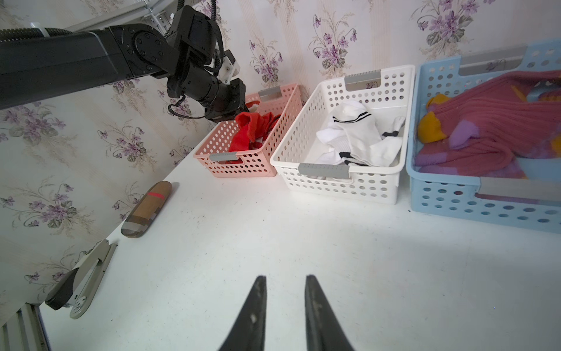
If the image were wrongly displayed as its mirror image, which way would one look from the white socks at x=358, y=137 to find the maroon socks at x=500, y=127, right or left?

left

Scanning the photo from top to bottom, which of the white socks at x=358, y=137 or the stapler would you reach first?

the white socks

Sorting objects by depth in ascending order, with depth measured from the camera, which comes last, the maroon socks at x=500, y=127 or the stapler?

the stapler

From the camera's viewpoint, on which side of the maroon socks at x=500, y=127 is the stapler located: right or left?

left

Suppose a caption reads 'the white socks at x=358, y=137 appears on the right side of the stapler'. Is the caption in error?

no

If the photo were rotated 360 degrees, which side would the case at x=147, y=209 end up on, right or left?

left

